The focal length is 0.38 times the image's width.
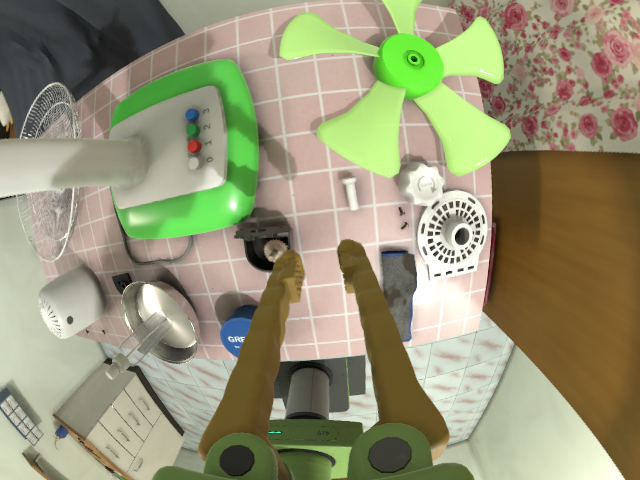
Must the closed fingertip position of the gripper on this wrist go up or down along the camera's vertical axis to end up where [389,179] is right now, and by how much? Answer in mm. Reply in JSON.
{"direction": "up", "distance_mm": 88}

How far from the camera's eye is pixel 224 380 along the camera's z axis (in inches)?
49.67

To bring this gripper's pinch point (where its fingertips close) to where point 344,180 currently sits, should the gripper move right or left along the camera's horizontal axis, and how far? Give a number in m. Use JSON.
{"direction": "right", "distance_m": 0.027}

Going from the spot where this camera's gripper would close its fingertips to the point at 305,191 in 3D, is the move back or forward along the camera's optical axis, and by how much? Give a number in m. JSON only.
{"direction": "forward", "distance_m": 0.107}

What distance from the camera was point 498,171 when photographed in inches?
25.62

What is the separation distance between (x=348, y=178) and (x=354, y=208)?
0.116 feet

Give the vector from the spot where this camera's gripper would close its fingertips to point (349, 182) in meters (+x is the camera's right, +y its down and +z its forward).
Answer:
(0.032, -0.079, 0.087)

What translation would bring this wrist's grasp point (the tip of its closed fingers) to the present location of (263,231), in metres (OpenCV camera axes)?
(-0.067, -0.026, 0.107)

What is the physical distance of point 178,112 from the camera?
8.40 inches

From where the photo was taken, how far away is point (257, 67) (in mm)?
240

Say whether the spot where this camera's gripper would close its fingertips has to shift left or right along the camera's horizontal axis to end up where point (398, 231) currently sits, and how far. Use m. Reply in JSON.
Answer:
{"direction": "right", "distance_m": 0.097}

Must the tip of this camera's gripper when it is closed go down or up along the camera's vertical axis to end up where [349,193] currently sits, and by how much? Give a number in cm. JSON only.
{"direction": "up", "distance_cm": 6.9}

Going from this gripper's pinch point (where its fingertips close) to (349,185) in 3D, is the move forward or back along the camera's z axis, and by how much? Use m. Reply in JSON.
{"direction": "forward", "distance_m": 0.091}

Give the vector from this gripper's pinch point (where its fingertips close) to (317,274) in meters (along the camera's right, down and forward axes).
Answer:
(-0.004, 0.028, 0.133)

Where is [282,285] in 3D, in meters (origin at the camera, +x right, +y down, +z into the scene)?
(-0.021, 0.026, 0.134)

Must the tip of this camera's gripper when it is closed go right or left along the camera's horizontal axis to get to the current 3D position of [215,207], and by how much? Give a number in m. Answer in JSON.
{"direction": "left", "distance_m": 0.116}

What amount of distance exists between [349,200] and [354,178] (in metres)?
0.026

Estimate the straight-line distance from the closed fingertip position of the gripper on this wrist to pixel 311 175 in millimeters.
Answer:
137

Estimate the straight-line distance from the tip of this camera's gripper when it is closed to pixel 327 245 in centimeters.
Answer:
12.4
